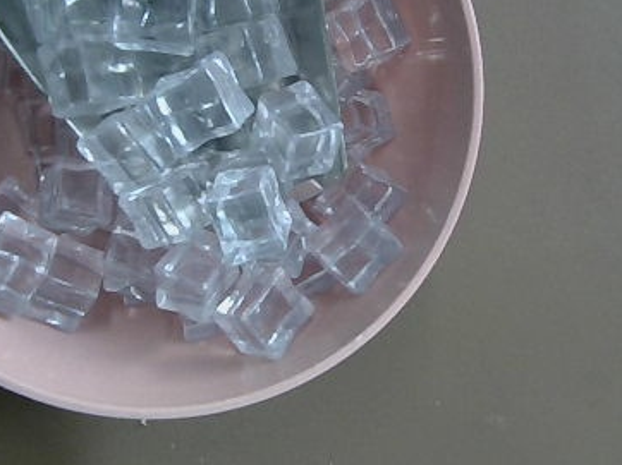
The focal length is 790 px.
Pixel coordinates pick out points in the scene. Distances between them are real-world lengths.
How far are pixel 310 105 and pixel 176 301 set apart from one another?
0.08m

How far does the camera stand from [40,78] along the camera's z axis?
0.808 feet

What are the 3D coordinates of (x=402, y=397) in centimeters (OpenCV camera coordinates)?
(4.1, 7.4, 36.1)

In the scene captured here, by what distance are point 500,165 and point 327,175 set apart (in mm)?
121

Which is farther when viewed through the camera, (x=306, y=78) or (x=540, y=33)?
(x=540, y=33)

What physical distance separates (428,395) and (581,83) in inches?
6.24

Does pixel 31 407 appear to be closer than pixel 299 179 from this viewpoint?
No

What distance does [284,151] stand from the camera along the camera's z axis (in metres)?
0.26

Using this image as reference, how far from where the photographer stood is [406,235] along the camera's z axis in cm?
27.4

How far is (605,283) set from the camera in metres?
0.37

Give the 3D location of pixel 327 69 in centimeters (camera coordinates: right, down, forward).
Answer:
(0.5, -5.2, 25.2)

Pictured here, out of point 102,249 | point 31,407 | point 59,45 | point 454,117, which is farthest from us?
point 31,407

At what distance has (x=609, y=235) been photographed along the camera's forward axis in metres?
0.37

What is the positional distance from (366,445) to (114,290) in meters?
0.14

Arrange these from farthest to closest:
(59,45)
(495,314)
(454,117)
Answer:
(495,314)
(454,117)
(59,45)

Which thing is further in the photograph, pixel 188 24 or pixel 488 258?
pixel 488 258

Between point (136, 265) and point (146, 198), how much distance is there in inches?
1.36

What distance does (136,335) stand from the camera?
294mm

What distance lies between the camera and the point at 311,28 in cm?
25.0

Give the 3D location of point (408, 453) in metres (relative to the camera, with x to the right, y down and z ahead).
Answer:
(0.044, 0.100, 0.364)

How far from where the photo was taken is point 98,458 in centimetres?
34.6

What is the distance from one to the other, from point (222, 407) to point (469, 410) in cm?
15.3

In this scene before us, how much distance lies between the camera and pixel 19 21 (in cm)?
24.2
